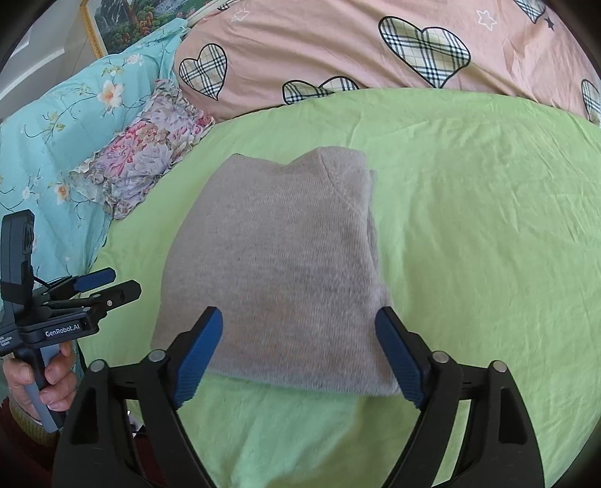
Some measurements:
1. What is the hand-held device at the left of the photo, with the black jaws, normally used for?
It is a gripper, used for grasping and picking things up.
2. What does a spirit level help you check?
It helps you check whether a surface is perfectly horizontal or vertical.
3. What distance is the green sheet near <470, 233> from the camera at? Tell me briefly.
From the viewpoint of this photo, the green sheet near <470, 233> is 0.189 m away.
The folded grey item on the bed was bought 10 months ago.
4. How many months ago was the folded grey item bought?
It was bought 10 months ago.
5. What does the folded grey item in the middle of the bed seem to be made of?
It seems to be made of a soft knitted fabric.
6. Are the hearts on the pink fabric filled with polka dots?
No, they have a plaid pattern.
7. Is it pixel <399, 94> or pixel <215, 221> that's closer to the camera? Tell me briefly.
Comparing pixel <399, 94> and pixel <215, 221>, the smaller distance from the camera belongs to pixel <215, 221>.
